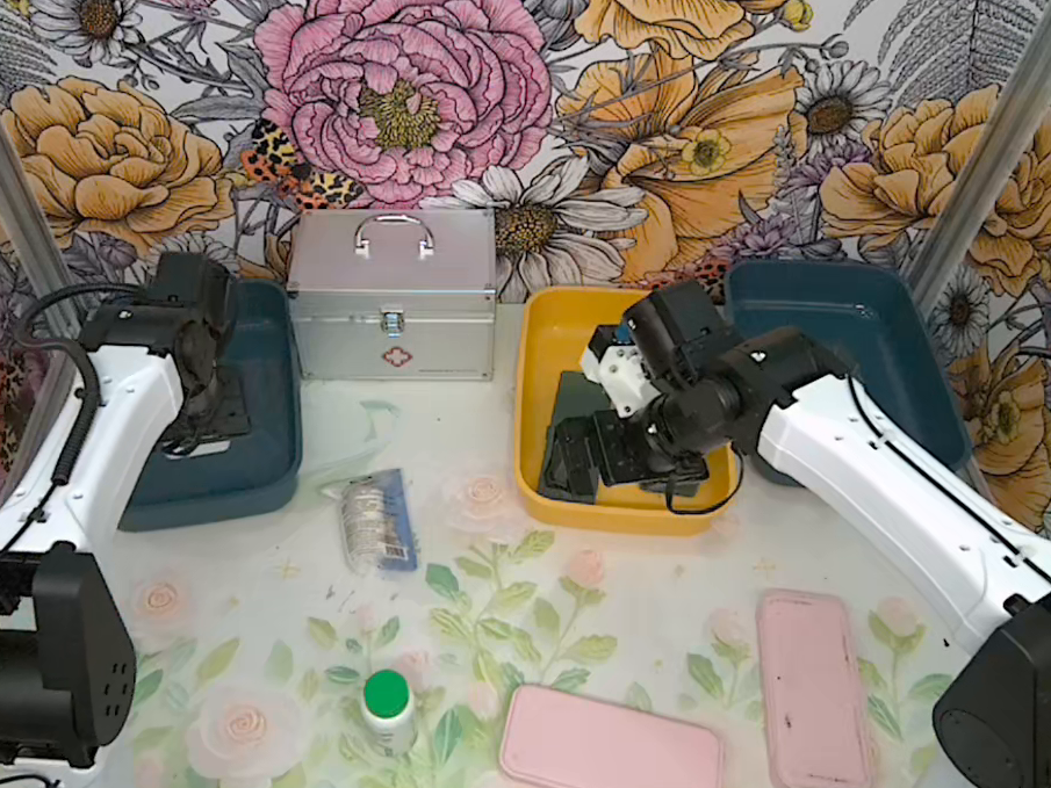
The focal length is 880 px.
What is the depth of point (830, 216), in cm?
116.4
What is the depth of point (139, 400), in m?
0.585
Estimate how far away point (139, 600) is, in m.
0.958
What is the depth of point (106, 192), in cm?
112.4
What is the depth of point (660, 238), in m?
1.184
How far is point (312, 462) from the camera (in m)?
1.077
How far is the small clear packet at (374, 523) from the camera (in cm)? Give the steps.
Edge pixels: (359, 474), (389, 572)
Actual span: about 12.2 cm
Apparent span = sqrt((389 - 359)^2 + (572 - 474)^2) = 102 px
Depth = focal length * actual span / apparent span = 880 * 12.2 / 102 = 105.3 cm
